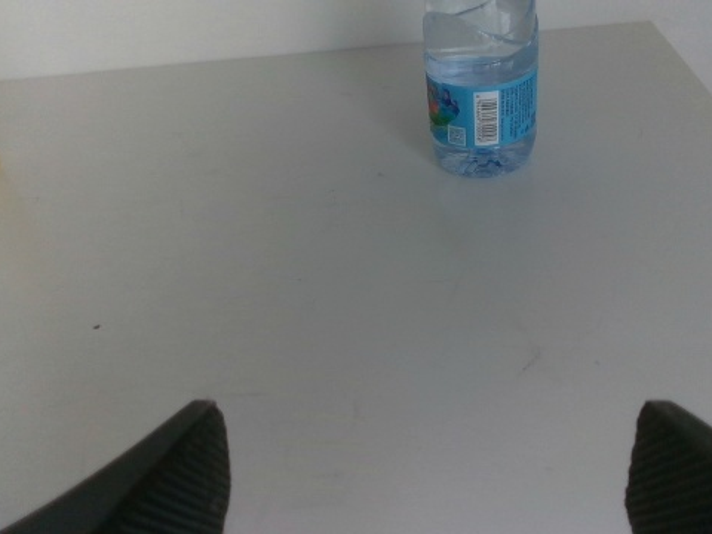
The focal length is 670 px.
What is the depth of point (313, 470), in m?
0.265
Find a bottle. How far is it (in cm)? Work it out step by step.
Pixel: (479, 31)
Opposite edges: (427, 88), (536, 88)
Size in the image = 536 - 427 = 109 px
True size ≈ 6.1 cm
Distance = focal length × true size / size in the image = 670 × 6.1 / 109 = 37.5 cm
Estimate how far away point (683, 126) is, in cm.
44.0
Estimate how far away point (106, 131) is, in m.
0.525
